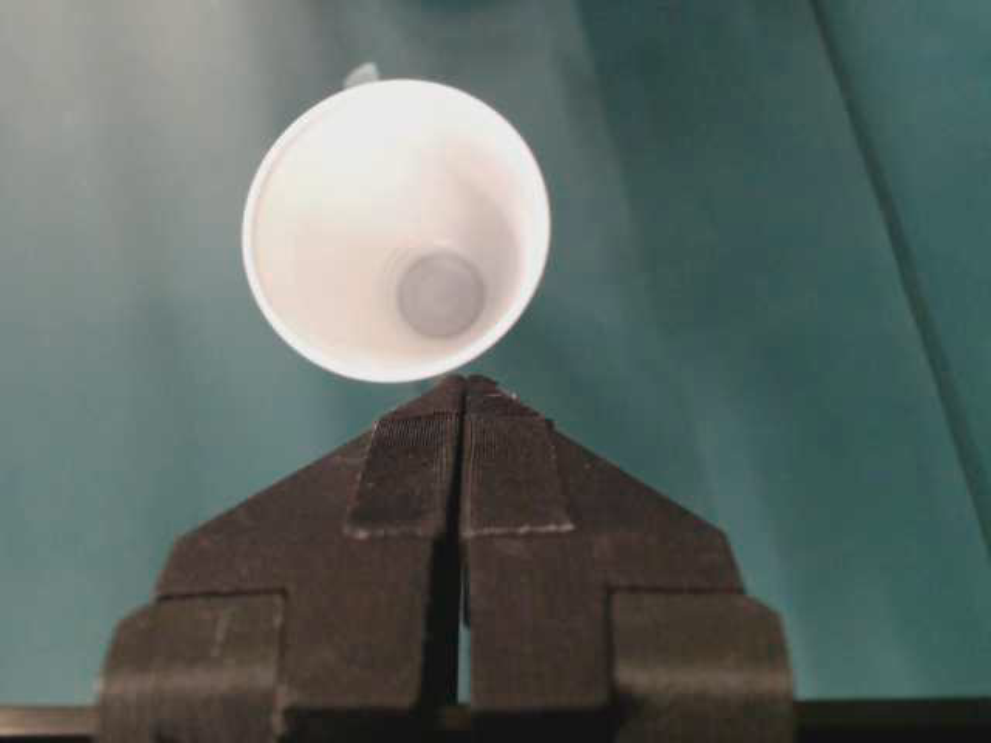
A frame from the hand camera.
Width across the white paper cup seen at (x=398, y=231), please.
Approximately 8.0 cm.
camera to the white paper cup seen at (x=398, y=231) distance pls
The white paper cup seen at (x=398, y=231) sits about 31.5 cm away.
